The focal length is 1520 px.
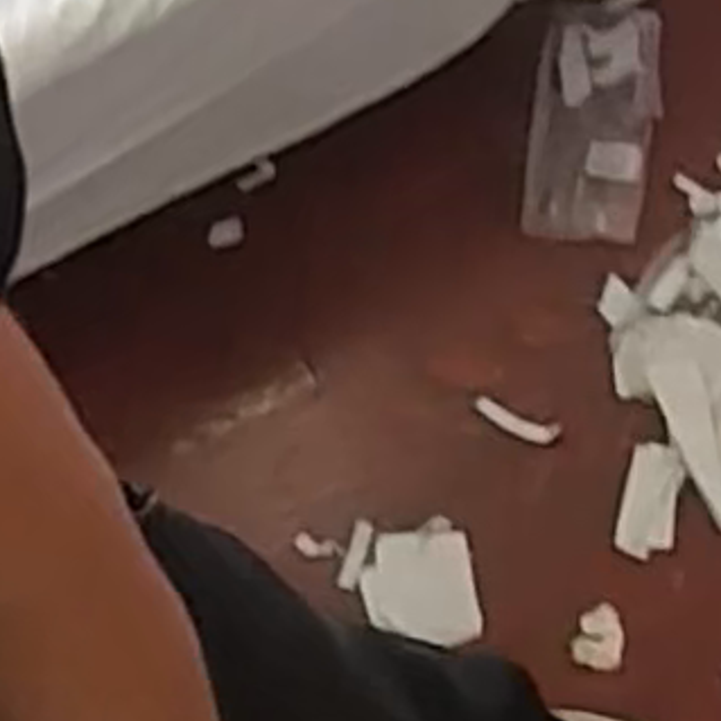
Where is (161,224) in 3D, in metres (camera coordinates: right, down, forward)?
(-0.220, -0.152, 1.742)

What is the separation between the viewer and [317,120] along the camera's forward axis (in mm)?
1547

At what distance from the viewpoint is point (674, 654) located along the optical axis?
58.81 inches

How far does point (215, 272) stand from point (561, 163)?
1.317 feet

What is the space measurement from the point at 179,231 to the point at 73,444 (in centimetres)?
132.1

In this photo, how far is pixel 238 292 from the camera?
5.553 feet

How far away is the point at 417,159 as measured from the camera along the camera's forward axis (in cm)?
168.9

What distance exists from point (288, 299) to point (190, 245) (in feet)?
0.41

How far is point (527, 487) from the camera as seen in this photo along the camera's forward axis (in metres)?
1.58

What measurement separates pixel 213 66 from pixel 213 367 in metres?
0.37

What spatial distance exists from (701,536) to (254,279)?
56.2 centimetres

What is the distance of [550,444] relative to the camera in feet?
5.20

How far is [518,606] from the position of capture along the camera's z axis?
1537mm

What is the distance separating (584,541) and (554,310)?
0.25m

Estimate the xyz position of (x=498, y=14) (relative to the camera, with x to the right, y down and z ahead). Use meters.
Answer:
(0.150, -0.378, 1.657)

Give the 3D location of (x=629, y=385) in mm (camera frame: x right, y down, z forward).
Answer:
(282, 26, 1583)

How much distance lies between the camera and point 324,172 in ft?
5.59

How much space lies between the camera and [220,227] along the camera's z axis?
67.47 inches
